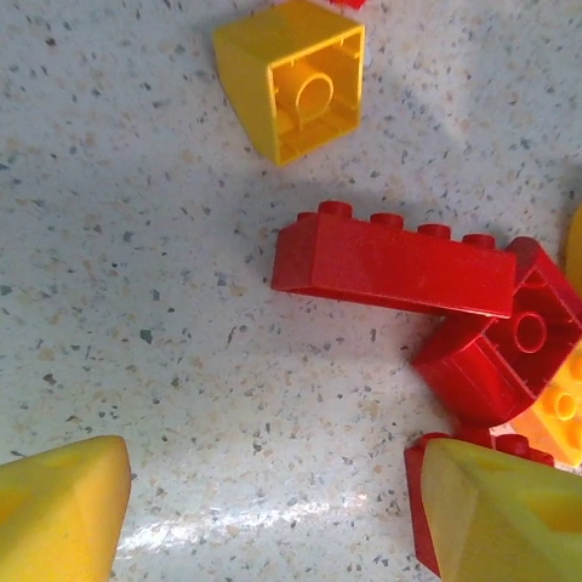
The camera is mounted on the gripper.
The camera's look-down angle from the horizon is 70 degrees.
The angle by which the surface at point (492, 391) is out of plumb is 67 degrees.
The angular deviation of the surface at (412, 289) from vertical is 87 degrees.
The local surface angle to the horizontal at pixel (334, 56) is 53 degrees.
